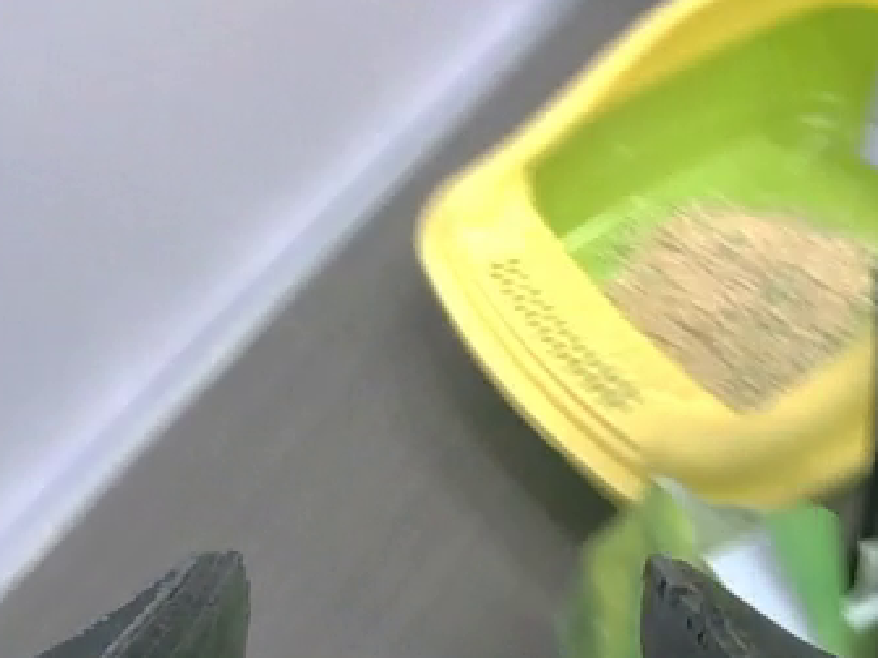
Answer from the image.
the litter box at (503, 251) left-right relation to gripper: Right.
the litter box at (503, 251) along-axis offset from the jaw tips: 0.353 m.
